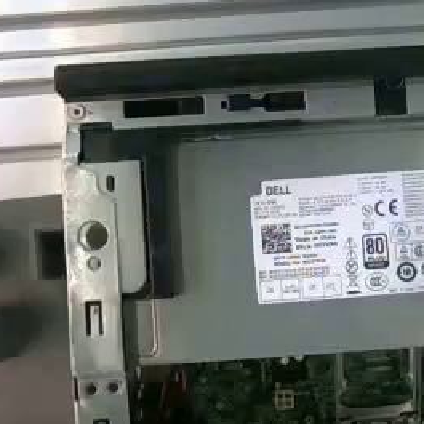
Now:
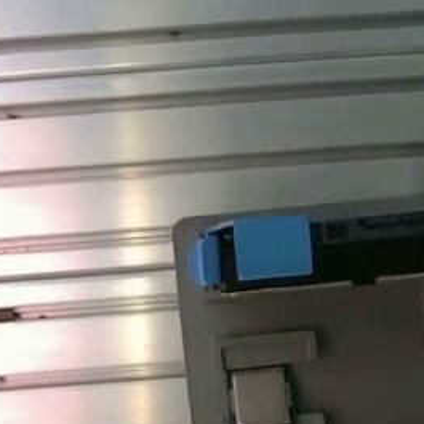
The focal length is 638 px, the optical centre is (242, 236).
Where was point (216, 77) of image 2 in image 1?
out of view
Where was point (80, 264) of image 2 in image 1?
out of view
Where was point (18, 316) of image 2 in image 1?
out of view
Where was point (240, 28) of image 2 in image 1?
out of view
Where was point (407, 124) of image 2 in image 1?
out of view
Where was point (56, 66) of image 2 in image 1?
out of view
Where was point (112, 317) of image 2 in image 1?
out of view
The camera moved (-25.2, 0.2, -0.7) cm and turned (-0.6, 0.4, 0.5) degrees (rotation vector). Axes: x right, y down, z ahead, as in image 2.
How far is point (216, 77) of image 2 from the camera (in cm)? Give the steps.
Same point in image 1: out of view, so can't triangulate
Depth by eye ≈ 38.2 cm
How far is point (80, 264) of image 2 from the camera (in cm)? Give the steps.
Same point in image 1: out of view, so can't triangulate
Depth by eye ≈ 37.5 cm
